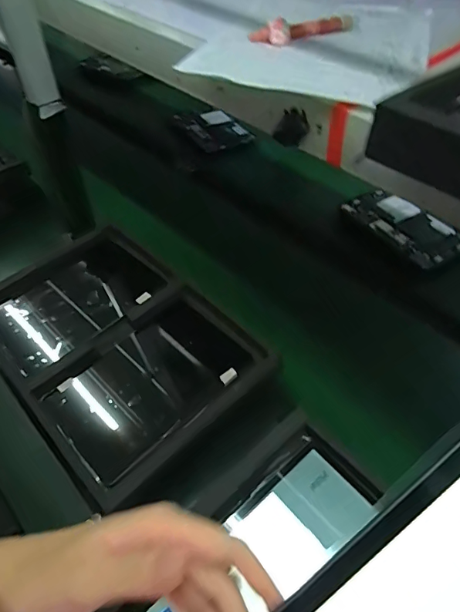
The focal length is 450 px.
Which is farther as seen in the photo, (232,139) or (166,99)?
(166,99)

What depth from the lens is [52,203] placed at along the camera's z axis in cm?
92.6

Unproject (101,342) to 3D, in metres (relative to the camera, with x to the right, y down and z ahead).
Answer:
(-0.195, 0.056, 0.678)

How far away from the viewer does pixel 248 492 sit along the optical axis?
485mm

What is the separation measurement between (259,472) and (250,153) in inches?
35.02

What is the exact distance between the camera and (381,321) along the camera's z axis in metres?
0.762

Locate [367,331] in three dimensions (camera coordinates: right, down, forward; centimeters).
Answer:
(23.7, 4.4, 76.7)

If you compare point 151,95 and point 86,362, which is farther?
point 151,95

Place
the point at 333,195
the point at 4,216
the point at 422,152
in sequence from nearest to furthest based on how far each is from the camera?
the point at 422,152 < the point at 4,216 < the point at 333,195

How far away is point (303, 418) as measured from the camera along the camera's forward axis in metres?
0.512

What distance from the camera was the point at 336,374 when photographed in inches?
30.10

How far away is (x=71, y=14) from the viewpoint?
1.907 ft

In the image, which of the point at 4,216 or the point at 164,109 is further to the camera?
the point at 164,109

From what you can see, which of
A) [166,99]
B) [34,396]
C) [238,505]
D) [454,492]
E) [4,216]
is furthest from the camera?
[166,99]

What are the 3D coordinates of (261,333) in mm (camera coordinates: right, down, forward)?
(53, 47, 761)

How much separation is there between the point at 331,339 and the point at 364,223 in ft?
1.139

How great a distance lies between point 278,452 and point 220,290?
1.025ft

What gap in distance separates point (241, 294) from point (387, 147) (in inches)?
18.99

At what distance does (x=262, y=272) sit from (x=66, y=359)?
337mm

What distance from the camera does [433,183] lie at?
27.2 centimetres

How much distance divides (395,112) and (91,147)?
4.861 feet

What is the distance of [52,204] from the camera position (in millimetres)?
926

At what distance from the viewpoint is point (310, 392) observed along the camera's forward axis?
0.756 meters
